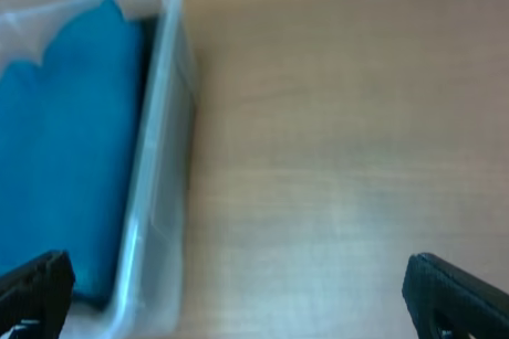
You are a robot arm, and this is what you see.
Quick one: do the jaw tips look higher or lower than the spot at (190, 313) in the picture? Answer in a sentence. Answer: The jaw tips are higher in the picture.
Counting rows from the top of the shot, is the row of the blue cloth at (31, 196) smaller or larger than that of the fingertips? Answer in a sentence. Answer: The row number is smaller for the blue cloth at (31, 196).
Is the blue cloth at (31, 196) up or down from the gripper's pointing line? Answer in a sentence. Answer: You'd move down.
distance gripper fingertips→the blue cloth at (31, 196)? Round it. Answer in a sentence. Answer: The gap is 27cm.
